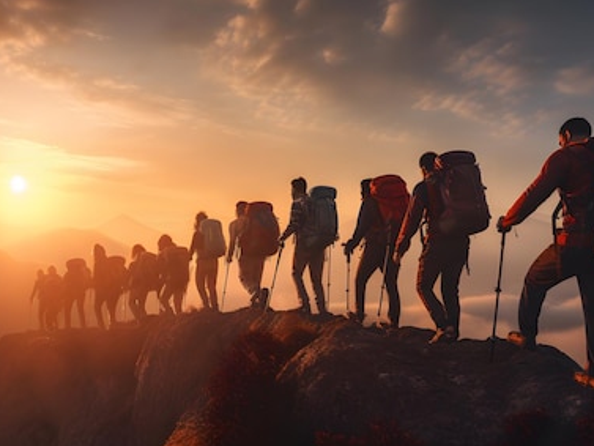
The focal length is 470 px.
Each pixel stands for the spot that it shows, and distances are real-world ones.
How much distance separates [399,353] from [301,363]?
170 cm

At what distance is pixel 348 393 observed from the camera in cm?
725

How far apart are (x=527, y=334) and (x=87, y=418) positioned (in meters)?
20.2

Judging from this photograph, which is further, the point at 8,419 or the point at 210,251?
the point at 8,419

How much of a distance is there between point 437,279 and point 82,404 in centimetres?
2002

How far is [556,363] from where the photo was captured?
7.10 metres

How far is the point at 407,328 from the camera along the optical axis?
32.4 ft

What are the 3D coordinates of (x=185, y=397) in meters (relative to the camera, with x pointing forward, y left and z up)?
(15.32, 3.73, -5.82)

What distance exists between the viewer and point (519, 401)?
6.44m

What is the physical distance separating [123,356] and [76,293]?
5.18m

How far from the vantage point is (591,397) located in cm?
591

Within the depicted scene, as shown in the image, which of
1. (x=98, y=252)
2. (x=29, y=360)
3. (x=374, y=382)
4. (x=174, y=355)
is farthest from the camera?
(x=29, y=360)

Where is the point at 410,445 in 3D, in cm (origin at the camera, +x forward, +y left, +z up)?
(595, -141, -280)

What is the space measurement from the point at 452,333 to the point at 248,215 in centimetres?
788

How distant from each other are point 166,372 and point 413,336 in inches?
404

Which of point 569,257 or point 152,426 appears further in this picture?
point 152,426

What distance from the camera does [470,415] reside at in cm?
653

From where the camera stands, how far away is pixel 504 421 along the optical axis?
6015mm

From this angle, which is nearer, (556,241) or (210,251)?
(556,241)

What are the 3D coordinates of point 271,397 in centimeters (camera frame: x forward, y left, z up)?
(767, 43, -289)

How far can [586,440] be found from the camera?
5.32 m

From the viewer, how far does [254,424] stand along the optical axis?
7048mm

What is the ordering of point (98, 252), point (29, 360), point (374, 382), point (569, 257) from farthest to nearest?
point (29, 360) > point (98, 252) > point (374, 382) > point (569, 257)
